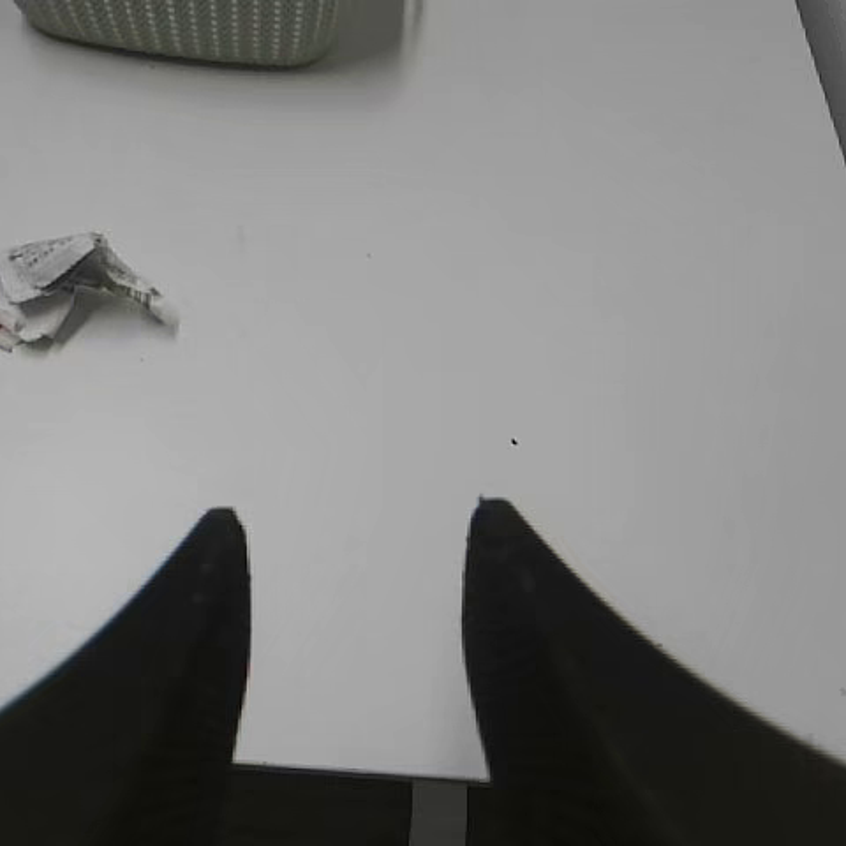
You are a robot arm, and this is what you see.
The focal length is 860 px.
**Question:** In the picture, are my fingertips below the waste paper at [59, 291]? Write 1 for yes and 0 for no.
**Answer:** 1

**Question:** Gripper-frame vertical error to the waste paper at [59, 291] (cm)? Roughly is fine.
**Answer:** down: 4 centimetres

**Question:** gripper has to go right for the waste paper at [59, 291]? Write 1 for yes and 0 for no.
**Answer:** 0

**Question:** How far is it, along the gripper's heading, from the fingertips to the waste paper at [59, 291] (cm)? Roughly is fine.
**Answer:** 25 centimetres

